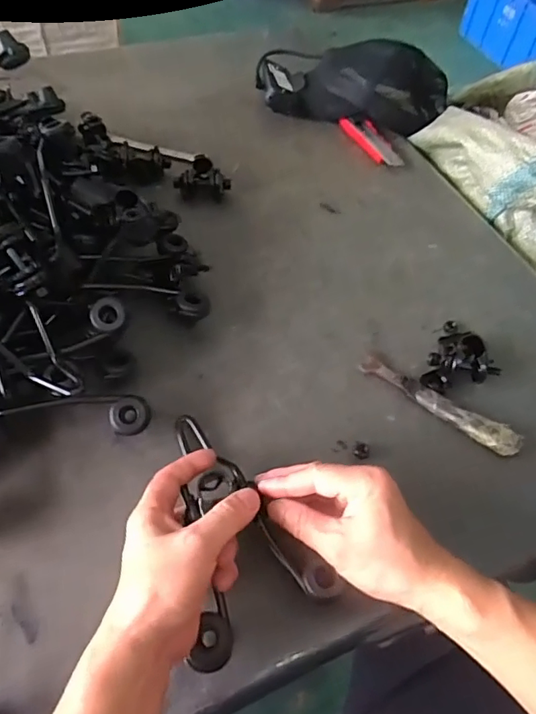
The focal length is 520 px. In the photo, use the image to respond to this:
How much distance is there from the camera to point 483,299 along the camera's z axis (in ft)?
1.957

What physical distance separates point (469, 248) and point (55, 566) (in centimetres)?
56.5

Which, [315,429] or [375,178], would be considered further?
[375,178]

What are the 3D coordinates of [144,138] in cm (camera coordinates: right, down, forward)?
(-17.4, -30.8, 73.9)

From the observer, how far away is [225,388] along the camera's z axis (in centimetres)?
50.5

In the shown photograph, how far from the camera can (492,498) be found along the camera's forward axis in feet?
1.617

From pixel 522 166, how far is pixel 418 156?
151 millimetres

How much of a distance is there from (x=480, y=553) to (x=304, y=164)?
532 mm

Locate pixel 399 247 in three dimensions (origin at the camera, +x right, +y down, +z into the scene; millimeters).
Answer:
(161, -133, 640)

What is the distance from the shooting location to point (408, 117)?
2.488 ft

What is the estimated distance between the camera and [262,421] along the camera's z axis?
0.488 m

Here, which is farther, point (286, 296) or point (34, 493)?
point (286, 296)

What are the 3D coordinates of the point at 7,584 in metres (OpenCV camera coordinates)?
(-0.196, 0.171, 0.394)

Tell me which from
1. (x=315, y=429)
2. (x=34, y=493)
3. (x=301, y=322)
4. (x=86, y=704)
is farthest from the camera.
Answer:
(x=301, y=322)

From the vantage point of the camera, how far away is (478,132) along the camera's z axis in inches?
26.68

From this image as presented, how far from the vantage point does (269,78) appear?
0.766 metres

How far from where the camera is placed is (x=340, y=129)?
0.775 metres

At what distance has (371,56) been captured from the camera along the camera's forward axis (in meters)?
0.747

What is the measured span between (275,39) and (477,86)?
1.244ft

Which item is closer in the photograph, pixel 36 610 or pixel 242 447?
pixel 36 610

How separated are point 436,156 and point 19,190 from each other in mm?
557

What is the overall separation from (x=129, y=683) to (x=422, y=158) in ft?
2.342

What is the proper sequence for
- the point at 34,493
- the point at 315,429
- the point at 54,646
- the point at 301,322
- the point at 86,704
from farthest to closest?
the point at 301,322 > the point at 315,429 > the point at 34,493 > the point at 54,646 > the point at 86,704
